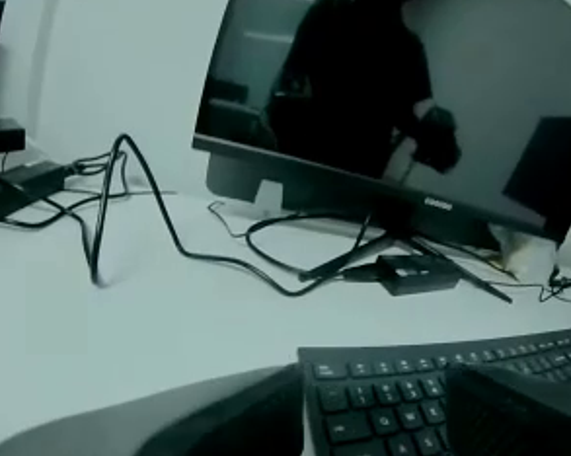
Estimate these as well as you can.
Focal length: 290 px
Query: i need the depth for the surface at (447, 304)
[centimetres] Tell me briefly.
Result: About 32.5 cm from the camera.
Query: Tell me the distance between the camera and the surface at (170, 236). [centimetres] Tell me briefly.
Result: About 34.7 cm from the camera.
Query: Quick check: how far is the surface at (447, 304) from the surface at (384, 445)? [centimetres] Tell me briefly.
Result: Looks like 24.0 cm.
Query: Determine whether the surface at (390, 145) is positioned at a distance of less than 17 cm from the camera. Return a boolean.
Result: False
Query: Depth comparison between the surface at (384, 445) and the surface at (480, 117): which is farther? Tell me briefly.
Result: the surface at (480, 117)
Query: the surface at (470, 154) vs the surface at (495, 345), which is further away
Answer in a sentence.
Result: The surface at (470, 154) is the farther one.
Query: Measure the straight-line distance from the surface at (495, 345) to the surface at (390, 145). [centimetres] Answer in a sentence.
Result: That's roughly 25.0 cm.
